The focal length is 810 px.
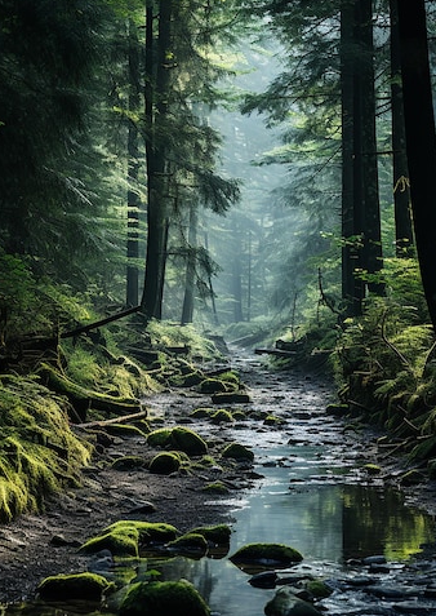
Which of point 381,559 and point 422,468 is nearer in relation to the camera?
point 381,559

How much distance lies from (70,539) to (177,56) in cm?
2052

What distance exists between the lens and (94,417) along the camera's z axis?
13514 millimetres

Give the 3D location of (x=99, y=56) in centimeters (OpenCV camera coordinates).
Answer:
(-168, -358, 1169)

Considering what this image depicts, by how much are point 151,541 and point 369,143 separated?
47.4 ft

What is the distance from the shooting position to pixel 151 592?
523 cm

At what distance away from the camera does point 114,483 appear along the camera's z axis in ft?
32.6

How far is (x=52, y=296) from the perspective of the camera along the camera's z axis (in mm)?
11986

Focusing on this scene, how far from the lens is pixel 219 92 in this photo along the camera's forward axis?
90.3ft

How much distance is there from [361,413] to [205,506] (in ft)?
24.2

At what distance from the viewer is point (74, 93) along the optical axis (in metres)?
12.6

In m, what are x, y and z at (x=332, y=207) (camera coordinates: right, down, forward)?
(5.24, -4.61, 37.32)

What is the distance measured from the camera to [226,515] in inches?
339

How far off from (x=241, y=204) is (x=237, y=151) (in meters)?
5.57

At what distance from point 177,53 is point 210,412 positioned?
1316 cm

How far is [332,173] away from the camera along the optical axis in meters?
40.8

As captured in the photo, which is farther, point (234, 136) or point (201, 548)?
point (234, 136)

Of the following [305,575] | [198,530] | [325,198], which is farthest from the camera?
[325,198]

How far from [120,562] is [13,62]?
8.64m

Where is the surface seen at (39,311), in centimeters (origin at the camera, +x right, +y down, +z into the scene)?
(-265, 6, 1209)

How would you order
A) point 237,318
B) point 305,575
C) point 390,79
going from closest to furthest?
point 305,575
point 390,79
point 237,318

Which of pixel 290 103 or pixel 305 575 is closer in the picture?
pixel 305 575

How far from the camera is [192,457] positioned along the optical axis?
40.4 feet
